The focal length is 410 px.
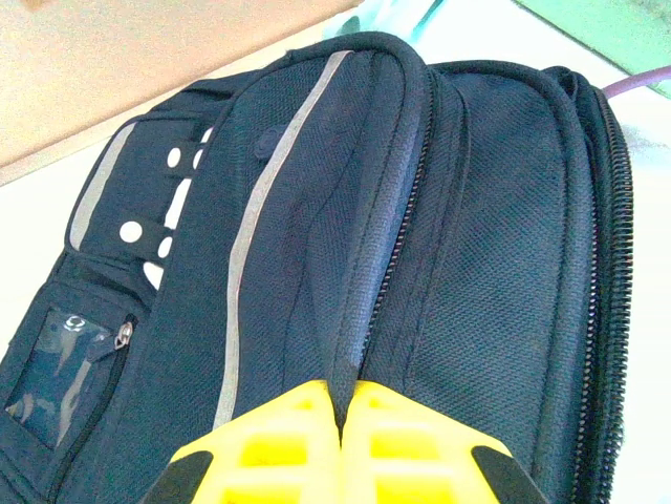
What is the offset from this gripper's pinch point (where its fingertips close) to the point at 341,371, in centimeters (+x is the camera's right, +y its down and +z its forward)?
(0.0, -1.0, -0.8)

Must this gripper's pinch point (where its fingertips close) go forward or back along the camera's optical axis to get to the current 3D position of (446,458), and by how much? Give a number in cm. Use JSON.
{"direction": "back", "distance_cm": 3.2}

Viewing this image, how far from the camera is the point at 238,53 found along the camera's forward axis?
46.0 cm

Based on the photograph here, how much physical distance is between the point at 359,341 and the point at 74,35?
425 mm

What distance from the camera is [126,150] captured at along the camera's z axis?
0.339 metres

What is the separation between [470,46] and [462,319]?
40.7cm

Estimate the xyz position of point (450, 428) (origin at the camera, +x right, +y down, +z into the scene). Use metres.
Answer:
(0.019, 0.030, 0.069)

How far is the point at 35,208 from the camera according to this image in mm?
413

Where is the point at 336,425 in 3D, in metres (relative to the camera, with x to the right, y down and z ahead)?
(0.000, 0.030, 0.072)

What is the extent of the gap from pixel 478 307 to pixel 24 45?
0.441m

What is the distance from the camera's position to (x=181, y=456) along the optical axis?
62mm

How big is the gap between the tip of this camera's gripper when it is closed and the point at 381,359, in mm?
14

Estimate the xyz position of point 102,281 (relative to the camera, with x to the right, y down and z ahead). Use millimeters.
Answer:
(-181, 24, 317)

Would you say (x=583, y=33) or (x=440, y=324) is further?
(x=583, y=33)

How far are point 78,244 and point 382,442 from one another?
0.331 m

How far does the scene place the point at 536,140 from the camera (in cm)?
12.1

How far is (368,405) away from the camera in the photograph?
0.257ft

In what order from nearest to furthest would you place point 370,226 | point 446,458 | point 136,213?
point 446,458
point 370,226
point 136,213

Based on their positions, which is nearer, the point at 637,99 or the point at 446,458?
the point at 446,458

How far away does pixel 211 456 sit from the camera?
2.44 inches

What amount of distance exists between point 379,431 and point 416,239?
0.053 metres

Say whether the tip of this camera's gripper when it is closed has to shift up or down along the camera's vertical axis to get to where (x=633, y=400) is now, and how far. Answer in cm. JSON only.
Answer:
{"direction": "down", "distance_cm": 7.8}

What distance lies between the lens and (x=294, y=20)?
45.8cm

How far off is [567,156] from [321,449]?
0.102m

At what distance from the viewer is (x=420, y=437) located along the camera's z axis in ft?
0.226

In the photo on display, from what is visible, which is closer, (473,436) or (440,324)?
(473,436)

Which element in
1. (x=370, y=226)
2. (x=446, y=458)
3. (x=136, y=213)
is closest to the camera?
(x=446, y=458)
